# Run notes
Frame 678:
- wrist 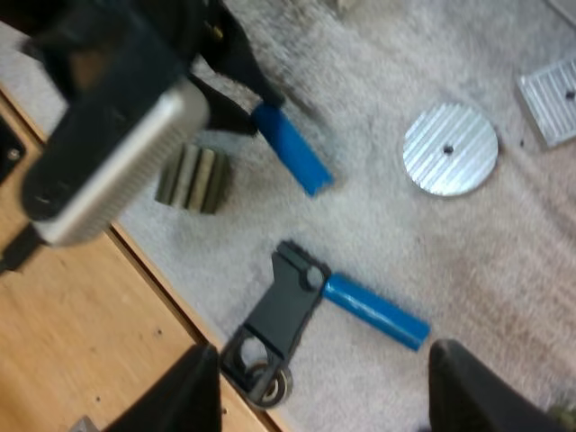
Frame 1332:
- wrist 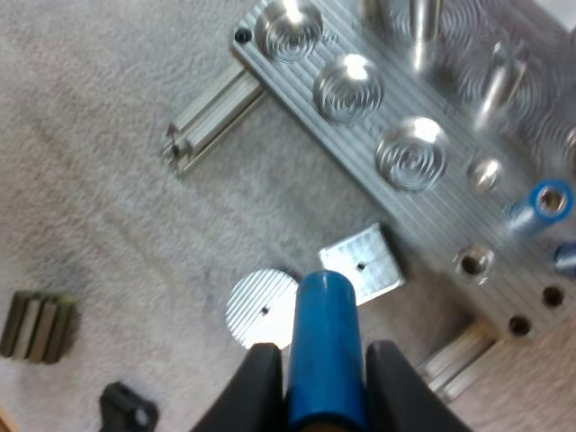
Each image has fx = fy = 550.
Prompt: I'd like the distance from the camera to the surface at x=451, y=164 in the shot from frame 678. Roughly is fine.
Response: ~295 mm

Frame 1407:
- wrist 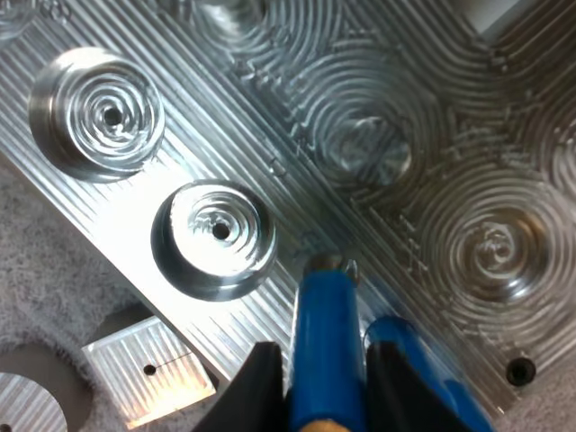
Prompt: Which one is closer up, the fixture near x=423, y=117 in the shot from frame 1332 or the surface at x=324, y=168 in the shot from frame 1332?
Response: the fixture near x=423, y=117 in the shot from frame 1332

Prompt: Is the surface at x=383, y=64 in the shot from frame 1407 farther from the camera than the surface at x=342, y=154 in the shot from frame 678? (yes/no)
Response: no

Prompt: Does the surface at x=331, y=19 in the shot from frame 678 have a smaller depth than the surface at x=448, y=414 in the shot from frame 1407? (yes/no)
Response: no

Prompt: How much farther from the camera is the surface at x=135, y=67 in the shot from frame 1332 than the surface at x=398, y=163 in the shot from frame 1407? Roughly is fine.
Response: 230 mm

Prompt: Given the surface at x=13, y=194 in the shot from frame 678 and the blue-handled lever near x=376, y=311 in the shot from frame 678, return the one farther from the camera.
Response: the surface at x=13, y=194 in the shot from frame 678

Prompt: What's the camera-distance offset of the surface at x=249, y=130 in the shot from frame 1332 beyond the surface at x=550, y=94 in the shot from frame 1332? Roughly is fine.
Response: ~90 mm

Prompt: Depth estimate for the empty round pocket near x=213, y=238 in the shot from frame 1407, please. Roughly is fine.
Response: ~180 mm

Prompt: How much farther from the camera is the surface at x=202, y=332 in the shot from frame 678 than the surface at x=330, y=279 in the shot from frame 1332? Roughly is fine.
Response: 224 mm

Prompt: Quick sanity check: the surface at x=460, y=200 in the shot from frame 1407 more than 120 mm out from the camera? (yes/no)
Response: yes

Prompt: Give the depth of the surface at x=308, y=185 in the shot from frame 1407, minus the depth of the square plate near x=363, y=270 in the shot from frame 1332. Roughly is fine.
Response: -152 mm

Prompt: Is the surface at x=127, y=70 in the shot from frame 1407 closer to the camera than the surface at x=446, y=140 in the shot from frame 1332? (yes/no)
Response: yes

